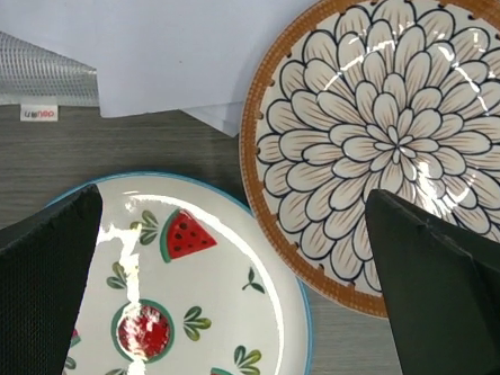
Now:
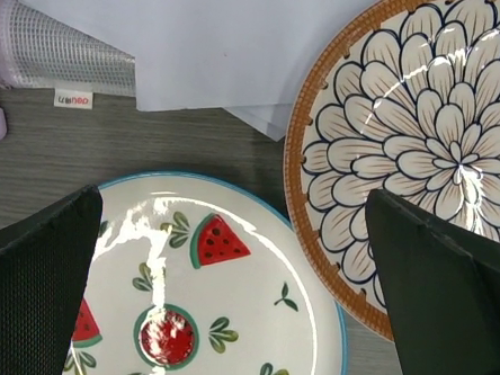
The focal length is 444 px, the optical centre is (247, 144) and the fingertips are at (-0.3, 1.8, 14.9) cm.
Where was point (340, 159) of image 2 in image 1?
[291, 149]
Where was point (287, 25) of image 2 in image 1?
[234, 31]
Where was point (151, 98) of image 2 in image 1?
[114, 105]
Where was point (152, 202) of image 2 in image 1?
[121, 203]
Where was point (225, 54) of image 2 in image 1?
[180, 61]
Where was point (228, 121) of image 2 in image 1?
[187, 122]
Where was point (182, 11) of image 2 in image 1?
[138, 25]
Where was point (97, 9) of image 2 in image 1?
[57, 27]
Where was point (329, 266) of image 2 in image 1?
[288, 245]
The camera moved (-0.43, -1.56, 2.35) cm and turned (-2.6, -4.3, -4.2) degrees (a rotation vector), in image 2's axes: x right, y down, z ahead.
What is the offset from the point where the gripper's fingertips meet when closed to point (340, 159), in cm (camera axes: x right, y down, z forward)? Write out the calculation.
Match in image 1: (291, 149)
Lens distortion: small
Corrected for the turn = (291, 149) rotated by (2.6, 4.3, 4.2) degrees = (325, 133)
Parallax in y = 133 - 159 = -26 px
Pixels from centre = 133 - 144 = -11 px
Depth = (focal length * move down - pixels from centre * move ahead) / parallax = (444 * (-1.56) - (-11) * 2.35) / (-26) = (-692.64 - (-25.85)) / (-26) = -666.79 / (-26) = 25.6 cm
Right of the camera = (x - centre x) * depth / focal length = (340 - 247) * 25.6 / 444 = 5.4 cm
Down from the camera = (y - centre y) * depth / focal length = (159 - 144) * 25.6 / 444 = 0.9 cm
Offset = (right, down, depth) - fingertips = (5.4, 0.9, 25.6) - (-0.3, 1.8, 14.9) = (5.7, -0.9, 10.7) cm
Would closing now pinch that exact spot? no
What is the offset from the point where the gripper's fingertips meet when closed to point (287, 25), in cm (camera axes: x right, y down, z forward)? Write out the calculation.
Match in image 1: (234, 31)
Lens distortion: small
Corrected for the turn = (234, 31) rotated by (2.6, 4.3, 4.2) degrees = (277, 10)
Parallax in y = 10 - 25 = -15 px
Pixels from centre = 10 - 144 = -134 px
Depth = (focal length * move down - pixels from centre * move ahead) / parallax = (444 * (-1.56) - (-134) * 2.35) / (-15) = (-692.64 - (-314.9)) / (-15) = -377.74 / (-15) = 25.2 cm
Right of the camera = (x - centre x) * depth / focal length = (287 - 247) * 25.2 / 444 = 2.3 cm
Down from the camera = (y - centre y) * depth / focal length = (25 - 144) * 25.2 / 444 = -6.8 cm
Offset = (right, down, depth) - fingertips = (2.3, -6.8, 25.2) - (-0.3, 1.8, 14.9) = (2.6, -8.6, 10.3) cm
Would closing now pinch that exact spot? no
